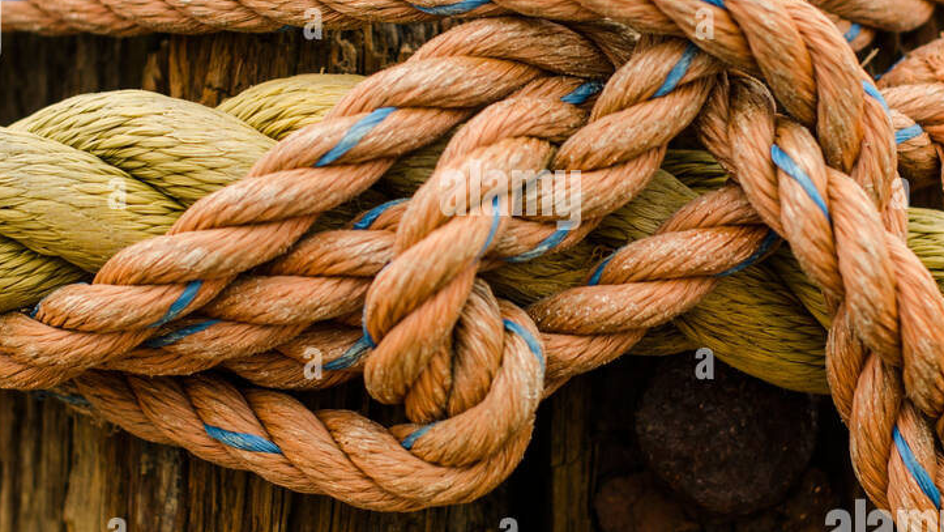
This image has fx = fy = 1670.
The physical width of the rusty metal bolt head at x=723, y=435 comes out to 1.5 inches.
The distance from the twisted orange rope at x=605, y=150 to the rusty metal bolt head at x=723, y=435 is 2.7 inches.
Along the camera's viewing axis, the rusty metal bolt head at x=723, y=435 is 13.8 inches out.
